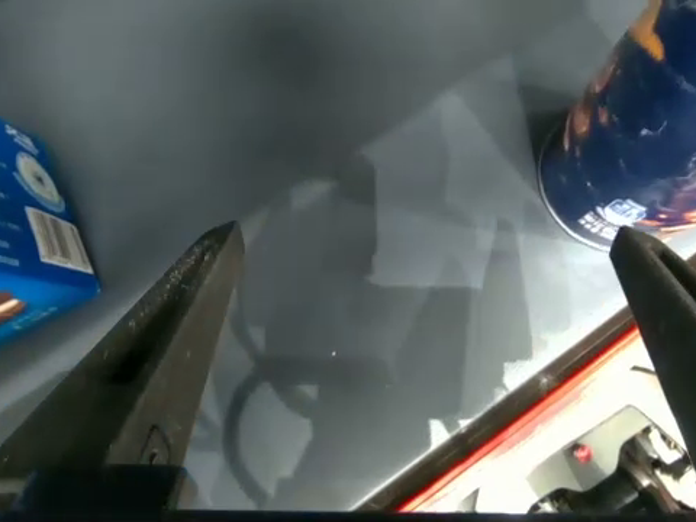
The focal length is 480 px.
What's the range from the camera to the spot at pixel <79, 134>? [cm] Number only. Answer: 22.2
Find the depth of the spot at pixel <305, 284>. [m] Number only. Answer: 0.207
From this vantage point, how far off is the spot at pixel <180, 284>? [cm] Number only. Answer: 10.3
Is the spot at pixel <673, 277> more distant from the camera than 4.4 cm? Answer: yes
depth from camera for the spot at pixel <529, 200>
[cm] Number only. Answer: 19.8
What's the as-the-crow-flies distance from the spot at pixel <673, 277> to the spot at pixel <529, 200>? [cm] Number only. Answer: 10.6
